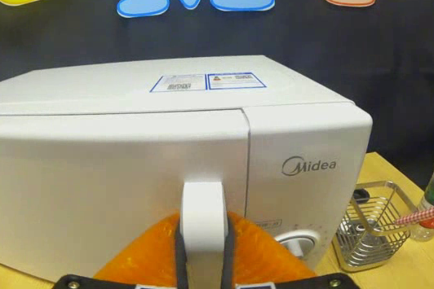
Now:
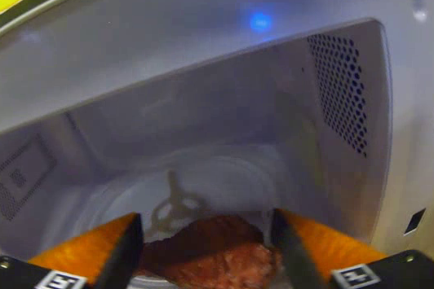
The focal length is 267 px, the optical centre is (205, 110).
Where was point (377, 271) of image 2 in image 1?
on the gripper
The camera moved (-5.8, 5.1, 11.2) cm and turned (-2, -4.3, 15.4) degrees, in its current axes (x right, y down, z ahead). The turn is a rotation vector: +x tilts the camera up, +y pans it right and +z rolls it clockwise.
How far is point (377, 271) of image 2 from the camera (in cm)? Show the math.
In image 1: it moves with the camera, so can't triangulate
Depth by eye ≈ 5.6 cm
